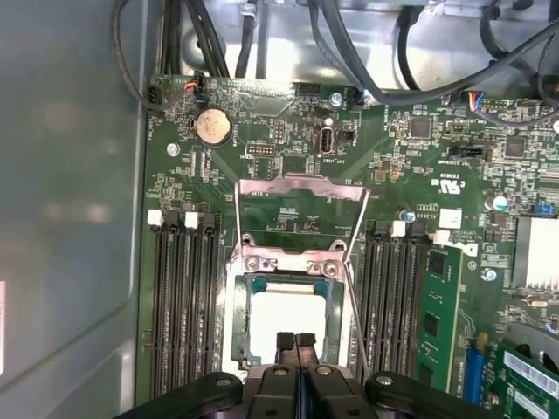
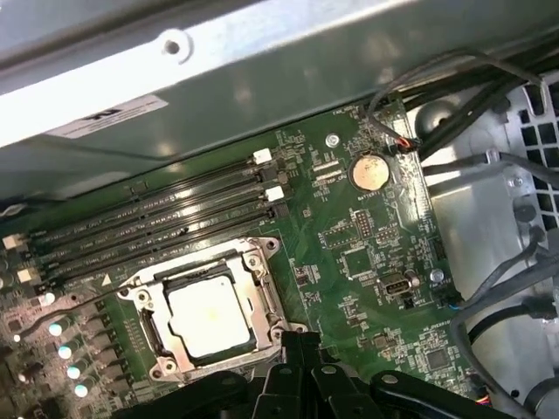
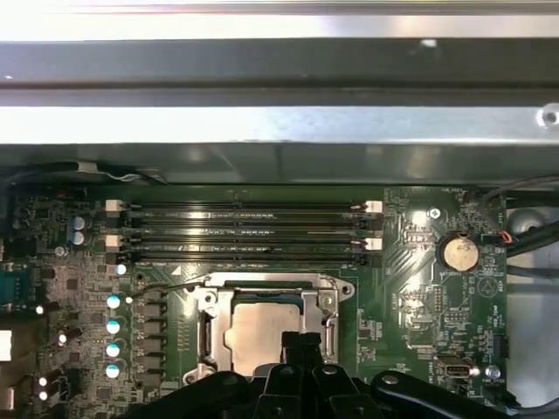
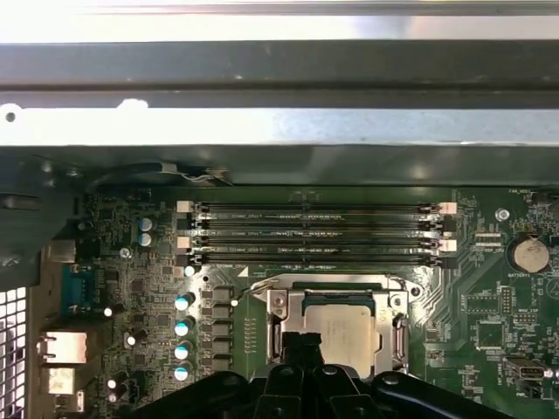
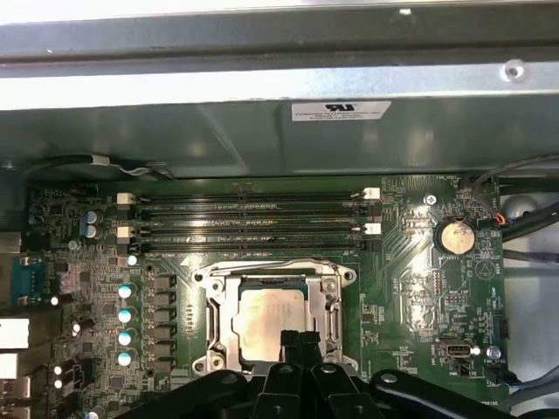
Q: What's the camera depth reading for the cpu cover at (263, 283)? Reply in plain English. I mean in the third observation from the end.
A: Depth: 207 mm.
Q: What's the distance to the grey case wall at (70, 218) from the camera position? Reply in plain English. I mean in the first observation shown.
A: 140 mm.
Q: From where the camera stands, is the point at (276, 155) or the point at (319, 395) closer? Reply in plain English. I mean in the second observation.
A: The point at (319, 395) sits closer.
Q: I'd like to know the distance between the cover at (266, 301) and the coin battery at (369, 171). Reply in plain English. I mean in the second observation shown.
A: Best guess: 94 mm.
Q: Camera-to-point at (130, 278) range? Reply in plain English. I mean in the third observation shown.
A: I'd estimate 212 mm.
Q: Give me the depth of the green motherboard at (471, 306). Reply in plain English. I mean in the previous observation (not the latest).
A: Roughly 206 mm.
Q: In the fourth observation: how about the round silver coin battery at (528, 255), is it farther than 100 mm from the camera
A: Yes.
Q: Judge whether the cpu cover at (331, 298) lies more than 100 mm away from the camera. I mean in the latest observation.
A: Yes.
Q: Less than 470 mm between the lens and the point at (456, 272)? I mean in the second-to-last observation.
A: Yes.
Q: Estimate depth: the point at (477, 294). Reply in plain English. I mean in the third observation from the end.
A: Its depth is about 206 mm.
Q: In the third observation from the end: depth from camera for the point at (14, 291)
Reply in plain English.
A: About 205 mm from the camera.
